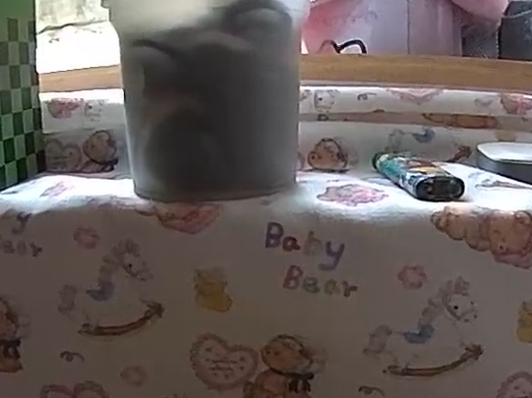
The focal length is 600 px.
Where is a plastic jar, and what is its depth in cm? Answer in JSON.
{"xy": [207, 26], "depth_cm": 22.7}
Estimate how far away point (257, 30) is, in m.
0.23
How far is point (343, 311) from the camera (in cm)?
23.5
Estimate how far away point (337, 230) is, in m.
0.23
